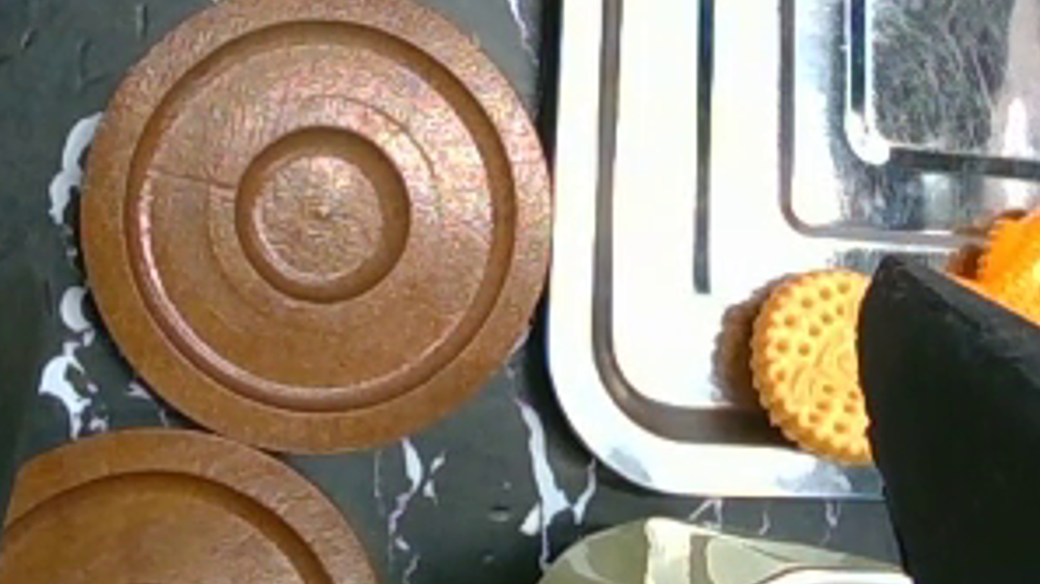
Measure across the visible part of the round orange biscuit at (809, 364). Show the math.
Real size ≈ 4.3 cm
Edge pixels: (807, 274), (811, 453)
Size in the image = √((811 − 807)² + (453 − 274)²) = 179 px
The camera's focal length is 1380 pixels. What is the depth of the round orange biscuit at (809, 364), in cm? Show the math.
Depth = focal length × real size ÷ size in the image = 1380 × 4.3 ÷ 179 = 33.2 cm
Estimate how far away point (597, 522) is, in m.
0.33
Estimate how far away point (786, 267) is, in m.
0.35
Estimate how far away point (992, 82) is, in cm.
37.6
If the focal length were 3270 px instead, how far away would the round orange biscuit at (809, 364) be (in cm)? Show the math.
Depth = focal length × real size ÷ size in the image = 3270 × 4.3 ÷ 179 = 78.6 cm
